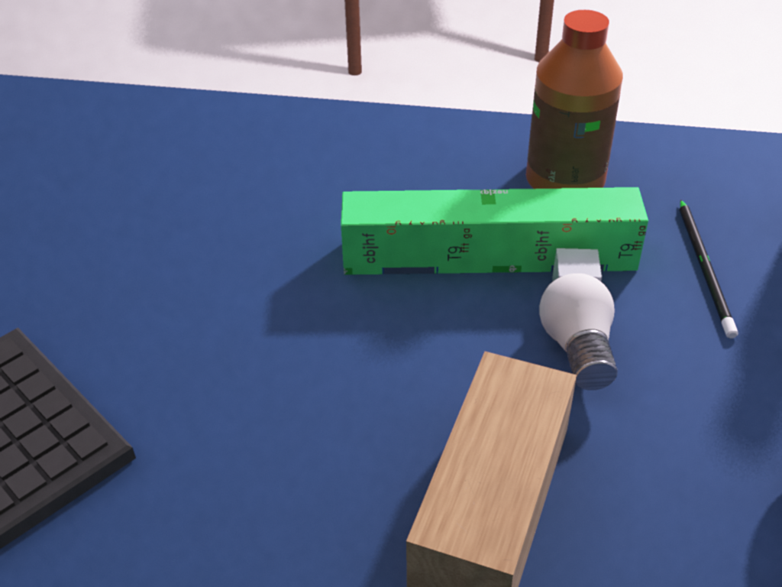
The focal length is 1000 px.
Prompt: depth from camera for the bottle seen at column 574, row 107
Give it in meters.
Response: 0.672 m.

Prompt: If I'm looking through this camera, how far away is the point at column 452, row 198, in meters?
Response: 0.660 m.

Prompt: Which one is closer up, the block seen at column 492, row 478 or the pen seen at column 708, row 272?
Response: The block.

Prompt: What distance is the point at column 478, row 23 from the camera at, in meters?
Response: 2.139 m.

